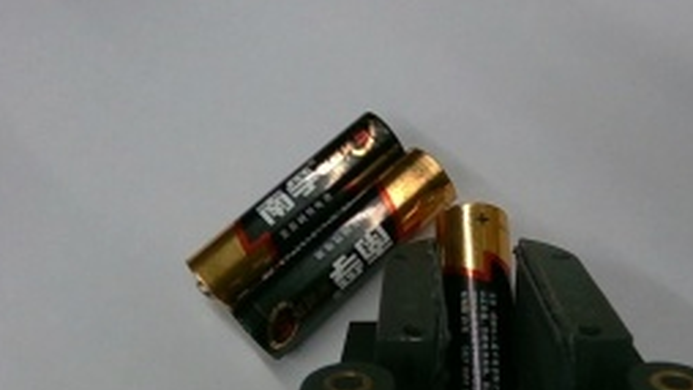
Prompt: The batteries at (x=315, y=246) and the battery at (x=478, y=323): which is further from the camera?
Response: batteries

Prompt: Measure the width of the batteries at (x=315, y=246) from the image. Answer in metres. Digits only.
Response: 0.011

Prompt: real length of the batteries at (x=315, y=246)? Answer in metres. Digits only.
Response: 0.048

